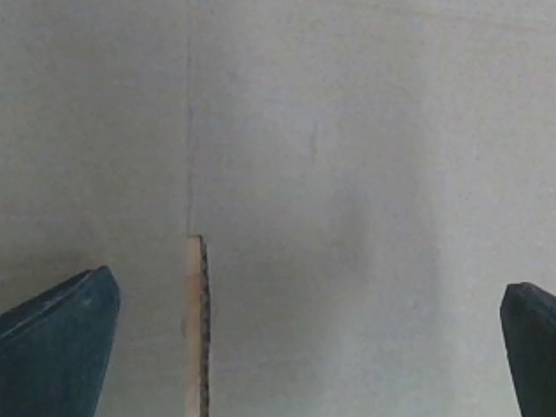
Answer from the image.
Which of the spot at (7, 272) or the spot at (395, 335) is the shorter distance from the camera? The spot at (7, 272) is in front.
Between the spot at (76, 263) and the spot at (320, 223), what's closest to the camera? The spot at (76, 263) is in front.
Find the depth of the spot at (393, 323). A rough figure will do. It's roughly 19cm from the lens.
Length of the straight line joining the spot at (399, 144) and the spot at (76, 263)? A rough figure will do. Around 9cm.
